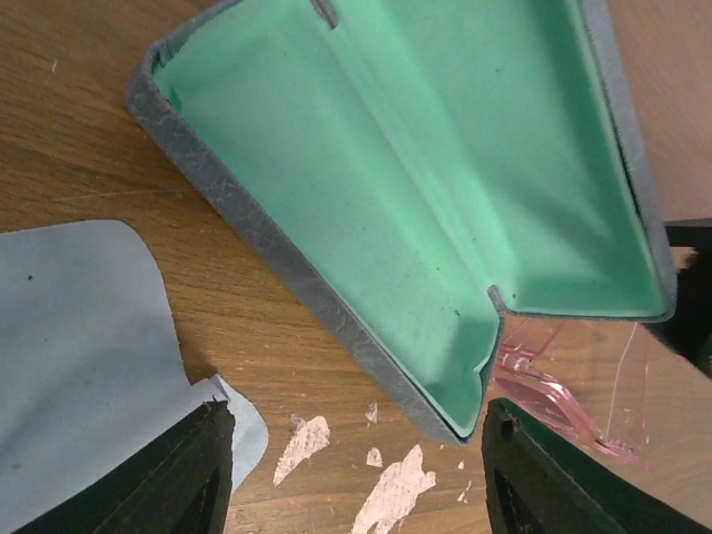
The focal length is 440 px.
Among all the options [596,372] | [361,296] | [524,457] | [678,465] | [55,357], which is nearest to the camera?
[524,457]

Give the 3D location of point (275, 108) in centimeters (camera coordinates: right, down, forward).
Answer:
(-2.5, -5.2, 13.8)

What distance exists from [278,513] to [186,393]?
57 mm

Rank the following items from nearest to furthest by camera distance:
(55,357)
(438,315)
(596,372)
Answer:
(55,357), (438,315), (596,372)

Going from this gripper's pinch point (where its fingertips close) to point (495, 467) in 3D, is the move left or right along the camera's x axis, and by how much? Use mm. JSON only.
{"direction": "right", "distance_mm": 26}

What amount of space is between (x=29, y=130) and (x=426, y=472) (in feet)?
0.62

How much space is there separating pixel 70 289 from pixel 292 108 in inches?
3.28

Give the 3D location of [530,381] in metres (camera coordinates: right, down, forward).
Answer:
(0.099, 0.061, 0.244)

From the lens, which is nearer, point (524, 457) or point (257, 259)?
point (524, 457)

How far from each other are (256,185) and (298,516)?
0.379ft

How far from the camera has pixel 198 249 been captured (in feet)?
0.42

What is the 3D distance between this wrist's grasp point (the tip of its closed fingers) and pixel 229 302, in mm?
61

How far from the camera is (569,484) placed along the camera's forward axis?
5.8 centimetres

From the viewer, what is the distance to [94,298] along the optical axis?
0.11m

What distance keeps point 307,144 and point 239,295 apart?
55 mm

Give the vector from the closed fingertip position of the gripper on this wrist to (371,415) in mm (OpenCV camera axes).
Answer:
(6, 23, 77)

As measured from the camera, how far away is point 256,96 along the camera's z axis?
133mm

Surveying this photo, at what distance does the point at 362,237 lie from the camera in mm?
160

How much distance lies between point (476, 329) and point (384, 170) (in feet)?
0.27

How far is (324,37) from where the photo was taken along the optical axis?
143 mm

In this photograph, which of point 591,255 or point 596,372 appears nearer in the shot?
point 591,255

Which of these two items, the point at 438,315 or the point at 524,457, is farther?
the point at 438,315

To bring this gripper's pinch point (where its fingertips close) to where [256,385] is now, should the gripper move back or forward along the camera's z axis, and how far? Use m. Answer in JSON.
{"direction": "forward", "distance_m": 0.047}

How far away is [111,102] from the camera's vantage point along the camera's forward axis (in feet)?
0.37

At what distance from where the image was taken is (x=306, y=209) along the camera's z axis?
5.76 inches

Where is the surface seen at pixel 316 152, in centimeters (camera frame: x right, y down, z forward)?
(-1.3, -4.0, 14.8)

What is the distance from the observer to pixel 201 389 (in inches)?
5.07
